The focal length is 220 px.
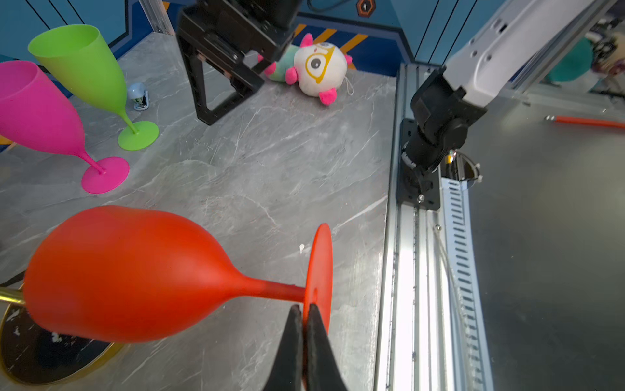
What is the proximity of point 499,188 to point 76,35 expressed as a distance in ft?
2.401

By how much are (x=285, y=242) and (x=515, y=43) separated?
13.97 inches

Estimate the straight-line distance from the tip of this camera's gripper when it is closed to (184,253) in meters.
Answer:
0.066

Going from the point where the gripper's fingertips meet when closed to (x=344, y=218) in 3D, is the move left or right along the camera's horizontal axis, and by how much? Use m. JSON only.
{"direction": "right", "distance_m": 0.063}

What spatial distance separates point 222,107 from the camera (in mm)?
200

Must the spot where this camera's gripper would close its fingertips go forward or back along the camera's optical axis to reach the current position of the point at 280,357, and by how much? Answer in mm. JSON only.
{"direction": "back", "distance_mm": 30}

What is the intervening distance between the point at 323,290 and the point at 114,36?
0.826 metres

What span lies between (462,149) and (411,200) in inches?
7.23

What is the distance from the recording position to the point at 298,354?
6.5cm

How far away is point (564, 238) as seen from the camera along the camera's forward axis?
35.8 centimetres

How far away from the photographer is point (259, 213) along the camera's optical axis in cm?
36.0

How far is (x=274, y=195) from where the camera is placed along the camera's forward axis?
1.240ft

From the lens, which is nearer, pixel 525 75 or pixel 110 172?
pixel 110 172

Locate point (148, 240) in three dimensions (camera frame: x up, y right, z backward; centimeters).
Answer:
(-2.2, -7.7, -10.7)

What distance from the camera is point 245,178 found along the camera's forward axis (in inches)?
15.47

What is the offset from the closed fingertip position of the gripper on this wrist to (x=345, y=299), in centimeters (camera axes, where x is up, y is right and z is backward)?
(-8.8, 5.4, -20.6)

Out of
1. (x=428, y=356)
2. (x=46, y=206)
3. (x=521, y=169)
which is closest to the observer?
(x=428, y=356)

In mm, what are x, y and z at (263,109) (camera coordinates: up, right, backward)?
(170, -95, -484)

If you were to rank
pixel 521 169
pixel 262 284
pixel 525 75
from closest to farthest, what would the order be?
pixel 262 284
pixel 521 169
pixel 525 75

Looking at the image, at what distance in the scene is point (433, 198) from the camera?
378 mm

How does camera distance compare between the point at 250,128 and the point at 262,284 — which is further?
the point at 250,128

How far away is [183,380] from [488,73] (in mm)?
489

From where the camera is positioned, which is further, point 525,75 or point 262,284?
point 525,75

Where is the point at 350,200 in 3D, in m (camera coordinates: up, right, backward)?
(-0.014, 0.077, -0.378)

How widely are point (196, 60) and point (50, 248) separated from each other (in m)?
0.144

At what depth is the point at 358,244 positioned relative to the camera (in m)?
0.341

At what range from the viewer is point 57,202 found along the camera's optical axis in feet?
1.176
